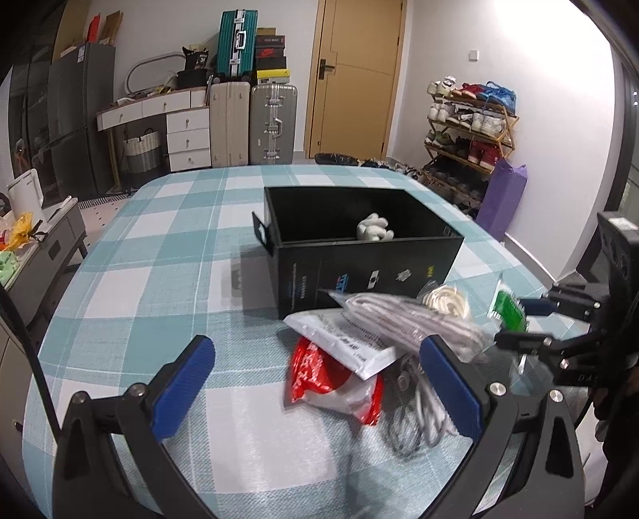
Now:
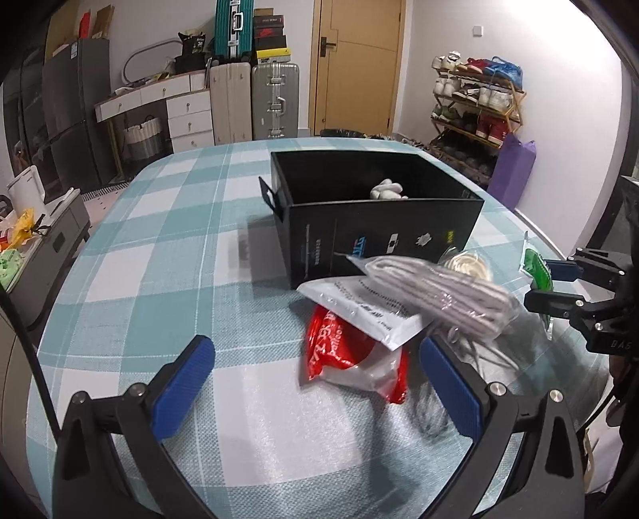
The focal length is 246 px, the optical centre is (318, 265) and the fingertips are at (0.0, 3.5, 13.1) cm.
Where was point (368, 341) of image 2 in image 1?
[345, 371]
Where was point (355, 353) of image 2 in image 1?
[333, 380]
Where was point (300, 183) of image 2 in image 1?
[290, 219]
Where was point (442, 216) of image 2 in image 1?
[422, 253]
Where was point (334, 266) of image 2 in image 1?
[318, 300]
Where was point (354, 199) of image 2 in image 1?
[339, 238]
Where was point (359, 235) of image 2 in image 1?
[342, 272]
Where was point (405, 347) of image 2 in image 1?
[380, 375]
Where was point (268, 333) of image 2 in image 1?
[257, 359]
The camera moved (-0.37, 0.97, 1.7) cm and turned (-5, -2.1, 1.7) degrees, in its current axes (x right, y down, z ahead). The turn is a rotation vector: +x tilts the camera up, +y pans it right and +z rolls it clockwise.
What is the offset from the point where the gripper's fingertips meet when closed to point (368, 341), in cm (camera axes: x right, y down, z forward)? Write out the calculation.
Match in image 1: (345, 371)
Lens distortion: small
With the camera's turn undone = (345, 371) rotated by (5, 2.1, -1.7) degrees = (356, 346)
Disparity in x = 356 - 368 = -12 px
Pixels from centre = 356 - 318 = 38 px
Depth = (focal length * move right - pixels from centre * move ahead) / disparity = (246 * (-0.37) - 38 * 1.7) / (-12) = (-91.02 - 64.6) / (-12) = -155.62 / (-12) = 13.0 cm
Right of the camera ~ 2.8 cm
Down from the camera ~ 4.3 cm
From the fingertips = (right, down, depth) - fingertips = (2.8, 4.3, 13.0) - (0.0, 3.5, 13.1) = (2.8, 0.8, -0.1) cm
Between the fingers? maybe
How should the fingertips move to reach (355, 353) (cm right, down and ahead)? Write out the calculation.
Match in image 1: (333, 380)
Lens distortion: small
With the camera's turn undone = (333, 380) rotated by (5, 2.1, -1.7) degrees = (344, 355)
Disparity in x = 344 - 355 = -11 px
Pixels from centre = 344 - 318 = 26 px
Depth = (focal length * move right - pixels from centre * move ahead) / disparity = (246 * (-0.37) - 26 * 1.7) / (-11) = (-91.02 - 44.2) / (-11) = -135.22 / (-11) = 12.3 cm
Right of the camera ~ 1.9 cm
Down from the camera ~ 4.7 cm
From the fingertips = (right, down, depth) - fingertips = (1.9, 4.7, 12.3) - (0.0, 3.5, 13.1) = (1.9, 1.2, -0.8) cm
Between the fingers? yes
